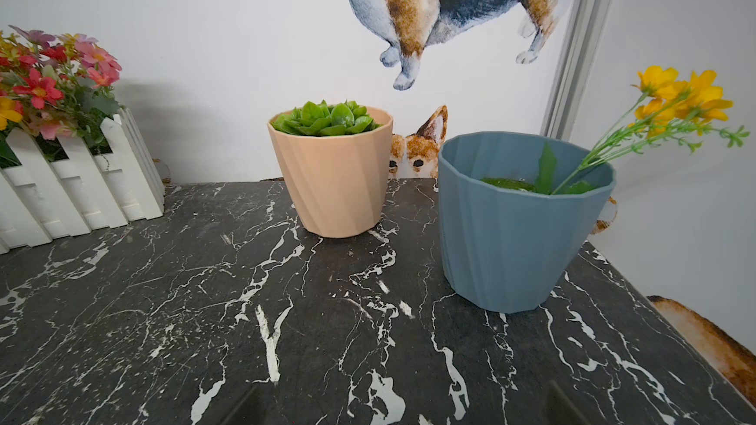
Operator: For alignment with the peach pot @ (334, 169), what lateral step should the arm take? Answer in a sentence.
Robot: Taken left-right from the claw, the peach pot @ (334, 169) is located 3.0 inches left.
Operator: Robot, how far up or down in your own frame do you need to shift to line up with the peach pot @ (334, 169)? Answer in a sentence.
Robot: The end-effector-frame vertical offset from the gripper line to the peach pot @ (334, 169) comes out to 0.2 inches up.
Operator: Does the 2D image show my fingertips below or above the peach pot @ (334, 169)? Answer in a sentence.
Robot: The fingertips appear below the peach pot @ (334, 169) in the 2D image.
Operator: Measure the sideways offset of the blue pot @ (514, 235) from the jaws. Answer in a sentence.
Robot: The left/right gap between the gripper fingers and the blue pot @ (514, 235) measures 3.1 inches right.
